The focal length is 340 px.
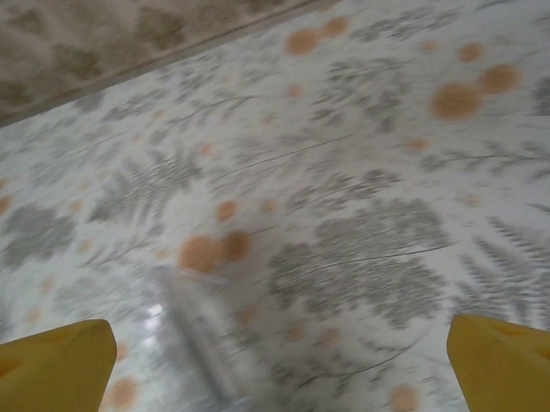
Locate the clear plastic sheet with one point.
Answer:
(186, 330)

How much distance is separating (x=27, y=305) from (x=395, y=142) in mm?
441

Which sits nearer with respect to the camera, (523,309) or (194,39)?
(523,309)

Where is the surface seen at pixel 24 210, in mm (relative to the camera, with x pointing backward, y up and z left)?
(-442, -7, 337)

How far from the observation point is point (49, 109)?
49.9 centimetres

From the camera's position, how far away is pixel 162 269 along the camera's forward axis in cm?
34.2

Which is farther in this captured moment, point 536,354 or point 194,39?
point 194,39

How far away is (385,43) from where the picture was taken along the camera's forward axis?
0.344 meters

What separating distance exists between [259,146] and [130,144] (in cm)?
17.8

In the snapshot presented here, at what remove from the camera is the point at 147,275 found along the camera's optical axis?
34.5 cm

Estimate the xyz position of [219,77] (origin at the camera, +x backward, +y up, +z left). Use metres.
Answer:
(-0.405, 0.155, 0.070)

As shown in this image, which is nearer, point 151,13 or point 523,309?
point 523,309

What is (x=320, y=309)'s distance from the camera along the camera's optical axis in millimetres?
279

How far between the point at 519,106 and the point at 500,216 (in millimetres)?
101

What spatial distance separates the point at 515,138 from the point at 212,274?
0.947ft

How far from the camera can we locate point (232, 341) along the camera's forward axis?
294 mm

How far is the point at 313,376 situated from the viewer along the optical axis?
264 millimetres

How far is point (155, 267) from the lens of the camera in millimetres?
345
